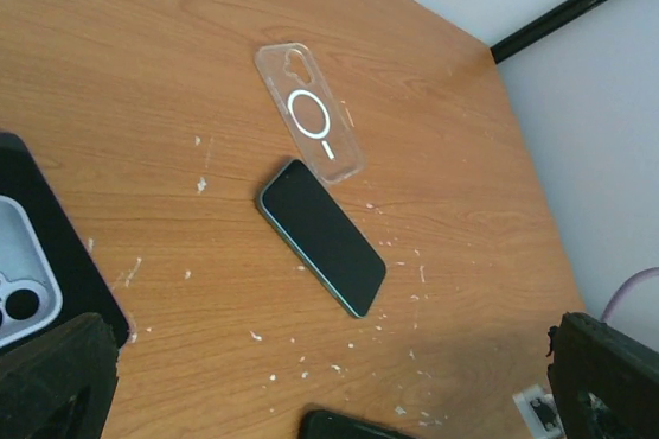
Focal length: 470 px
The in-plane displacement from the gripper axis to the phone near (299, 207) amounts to 1.1 inches left and 5.0 inches down.
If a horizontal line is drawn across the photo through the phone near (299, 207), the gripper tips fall below it.
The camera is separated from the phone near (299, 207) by 16.1 inches.
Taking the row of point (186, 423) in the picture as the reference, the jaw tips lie above it.
